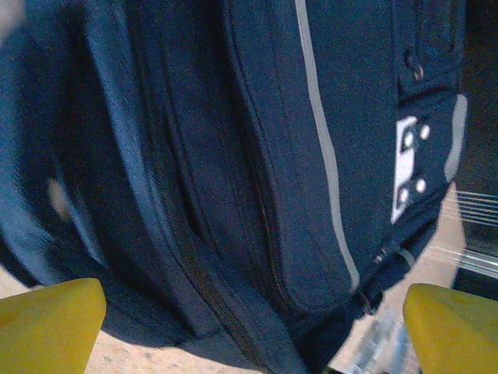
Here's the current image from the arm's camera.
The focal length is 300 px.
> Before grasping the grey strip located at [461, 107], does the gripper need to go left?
nope
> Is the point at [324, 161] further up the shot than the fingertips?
yep
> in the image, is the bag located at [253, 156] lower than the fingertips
nope
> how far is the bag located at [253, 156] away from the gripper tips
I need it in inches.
3.2
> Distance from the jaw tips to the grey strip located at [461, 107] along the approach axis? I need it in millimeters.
302
